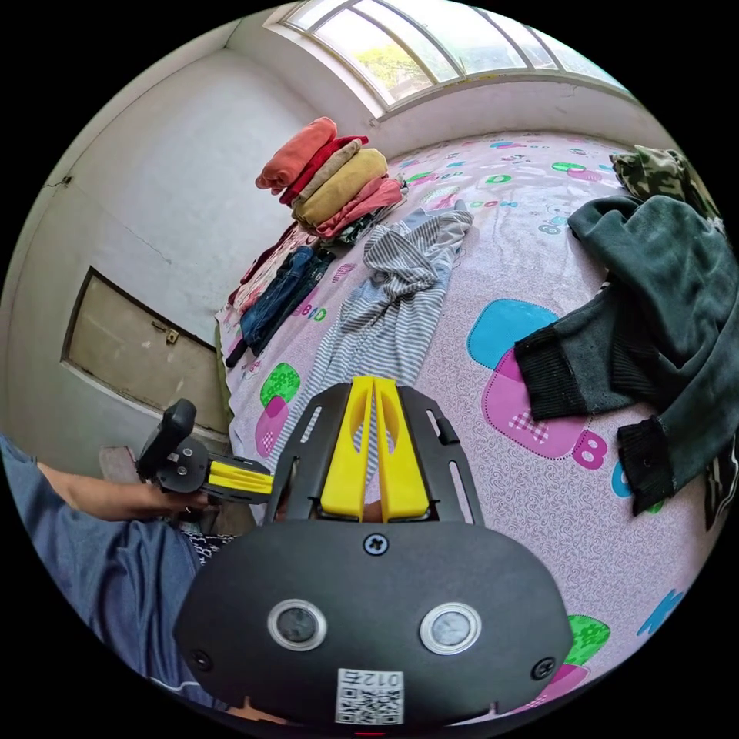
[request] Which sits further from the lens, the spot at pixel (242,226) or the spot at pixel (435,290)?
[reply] The spot at pixel (242,226) is farther.
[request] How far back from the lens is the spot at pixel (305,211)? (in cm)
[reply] The depth is 62.6 centimetres.
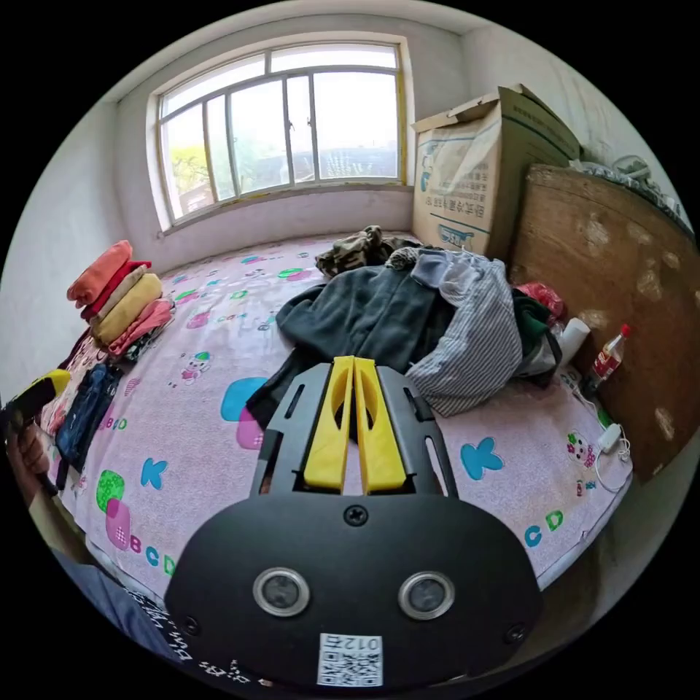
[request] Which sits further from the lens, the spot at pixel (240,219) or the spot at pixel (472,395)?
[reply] The spot at pixel (240,219) is farther.
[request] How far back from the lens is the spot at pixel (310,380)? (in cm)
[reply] The depth is 9.6 centimetres.
